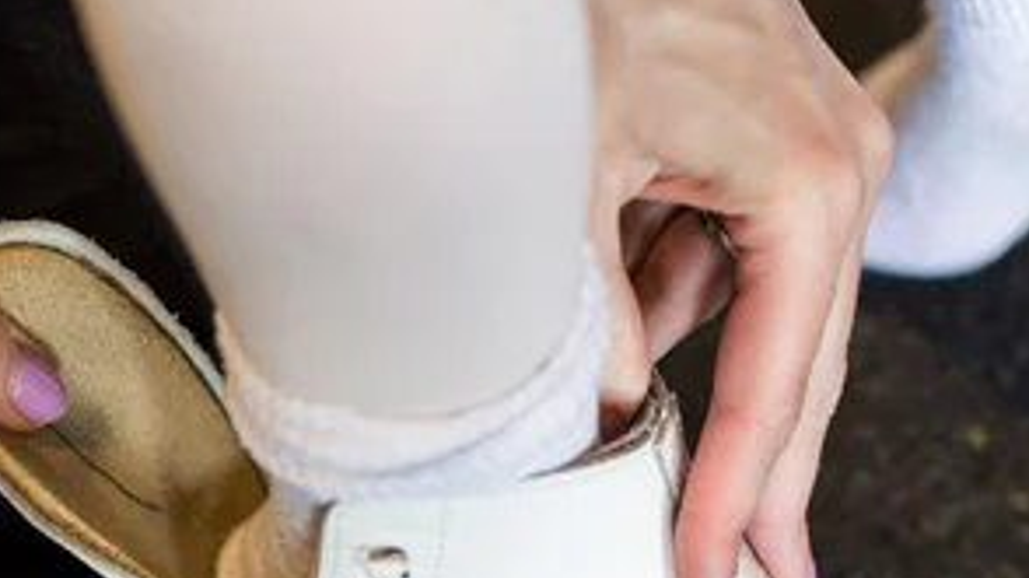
(1) Quick one: depth of the white sock at [393, 457], in cm? Roughly is fine.
Solution: I'd say 64 centimeters.
